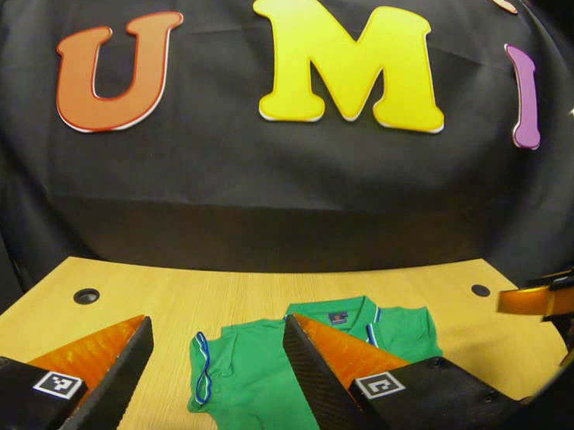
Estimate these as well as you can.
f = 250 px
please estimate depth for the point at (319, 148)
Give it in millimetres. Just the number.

377

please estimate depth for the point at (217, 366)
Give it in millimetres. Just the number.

267

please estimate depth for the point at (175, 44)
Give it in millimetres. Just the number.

271

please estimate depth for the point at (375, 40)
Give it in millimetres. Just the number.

312

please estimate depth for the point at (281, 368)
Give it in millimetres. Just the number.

285

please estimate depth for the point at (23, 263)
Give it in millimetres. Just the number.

340

